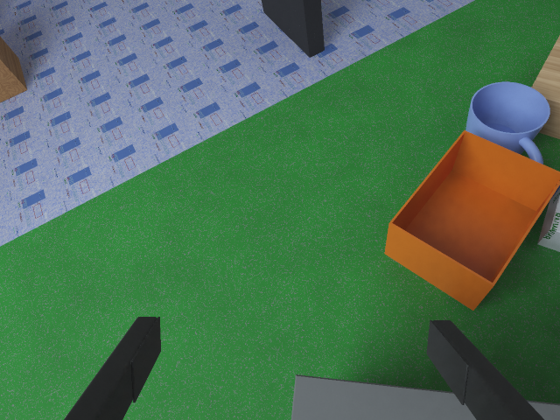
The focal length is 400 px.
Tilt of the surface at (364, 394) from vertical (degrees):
90
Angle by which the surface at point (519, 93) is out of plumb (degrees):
5
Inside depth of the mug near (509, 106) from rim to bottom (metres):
0.055
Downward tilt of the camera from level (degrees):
57
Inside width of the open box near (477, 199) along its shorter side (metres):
0.092
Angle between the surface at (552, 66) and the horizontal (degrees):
0
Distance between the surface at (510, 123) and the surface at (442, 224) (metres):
0.151
